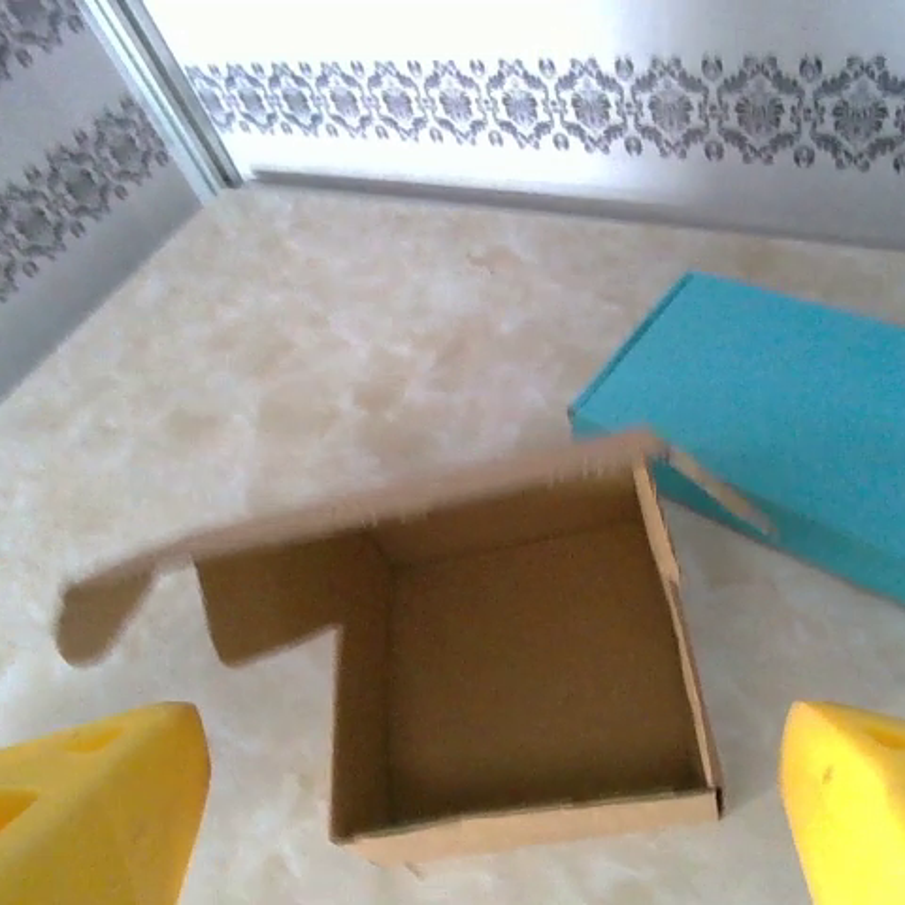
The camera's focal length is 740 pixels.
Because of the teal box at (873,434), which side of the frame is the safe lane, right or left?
Left.
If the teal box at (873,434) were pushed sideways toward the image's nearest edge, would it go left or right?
Right.
